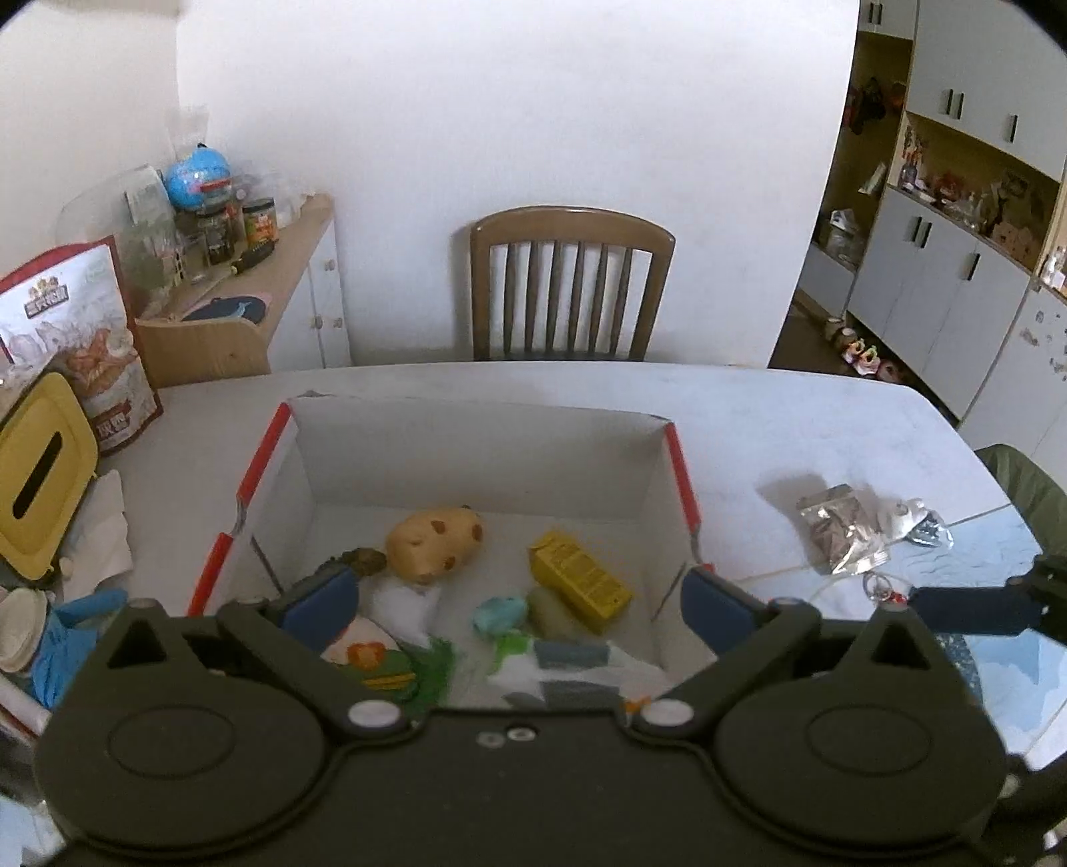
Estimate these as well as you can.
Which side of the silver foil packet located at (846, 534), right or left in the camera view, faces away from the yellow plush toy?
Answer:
right
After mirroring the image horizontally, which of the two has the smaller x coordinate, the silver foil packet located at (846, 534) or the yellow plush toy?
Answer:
the silver foil packet
